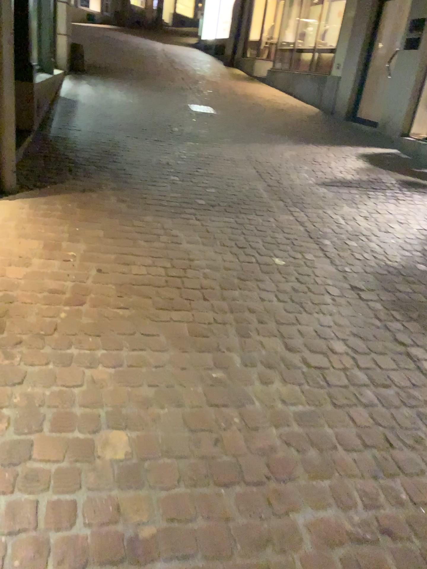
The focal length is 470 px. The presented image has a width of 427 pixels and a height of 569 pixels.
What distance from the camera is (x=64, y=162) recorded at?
161 inches

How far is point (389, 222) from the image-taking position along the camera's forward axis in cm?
408

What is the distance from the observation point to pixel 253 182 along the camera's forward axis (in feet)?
14.7

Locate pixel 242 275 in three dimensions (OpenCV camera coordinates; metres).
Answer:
(0.17, -0.02, 2.77)

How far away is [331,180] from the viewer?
4.98m

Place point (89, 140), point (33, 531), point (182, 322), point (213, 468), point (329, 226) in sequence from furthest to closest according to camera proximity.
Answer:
1. point (89, 140)
2. point (329, 226)
3. point (182, 322)
4. point (213, 468)
5. point (33, 531)

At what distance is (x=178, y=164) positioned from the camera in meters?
4.59

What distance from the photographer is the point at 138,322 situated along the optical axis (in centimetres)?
218

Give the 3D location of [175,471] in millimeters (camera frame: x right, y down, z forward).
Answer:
(-117, 612, 1495)

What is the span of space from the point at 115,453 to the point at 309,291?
157cm

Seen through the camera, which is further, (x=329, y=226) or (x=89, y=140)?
(x=89, y=140)

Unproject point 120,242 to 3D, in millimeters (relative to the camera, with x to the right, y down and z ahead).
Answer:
(-567, -221, 2889)

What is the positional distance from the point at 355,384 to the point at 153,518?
3.52ft

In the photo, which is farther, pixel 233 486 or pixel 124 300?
pixel 124 300

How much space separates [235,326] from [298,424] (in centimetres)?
64

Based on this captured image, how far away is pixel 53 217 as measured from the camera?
3047 mm

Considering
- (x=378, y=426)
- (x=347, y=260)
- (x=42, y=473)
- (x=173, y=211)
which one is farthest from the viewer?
(x=173, y=211)

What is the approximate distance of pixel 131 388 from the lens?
1.79 m

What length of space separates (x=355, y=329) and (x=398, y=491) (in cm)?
99

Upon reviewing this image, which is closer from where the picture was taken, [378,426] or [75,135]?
[378,426]

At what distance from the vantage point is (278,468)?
157 cm

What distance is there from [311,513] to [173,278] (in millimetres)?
1464

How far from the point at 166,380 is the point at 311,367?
66 cm
